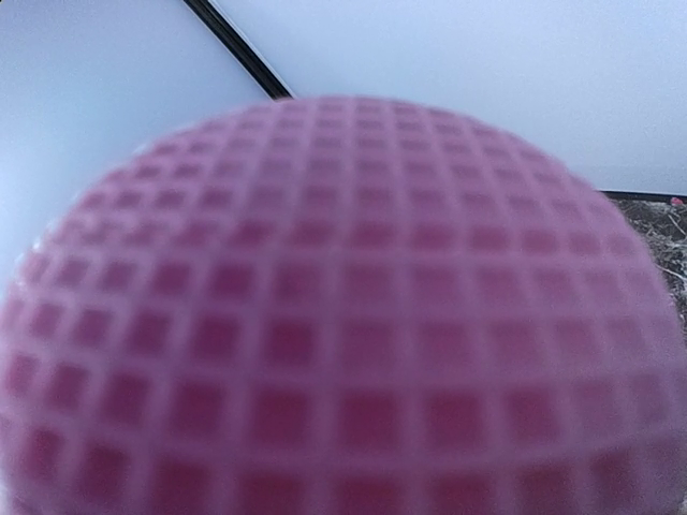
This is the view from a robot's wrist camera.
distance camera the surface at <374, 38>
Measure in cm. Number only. 52.9
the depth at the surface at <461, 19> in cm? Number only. 41.2
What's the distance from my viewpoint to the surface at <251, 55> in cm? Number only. 72.8
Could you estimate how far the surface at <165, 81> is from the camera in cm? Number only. 64.9
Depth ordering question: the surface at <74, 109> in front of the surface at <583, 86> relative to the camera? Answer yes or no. No
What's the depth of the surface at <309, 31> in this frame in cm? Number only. 59.2
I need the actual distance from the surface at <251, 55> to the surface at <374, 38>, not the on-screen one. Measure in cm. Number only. 33.3
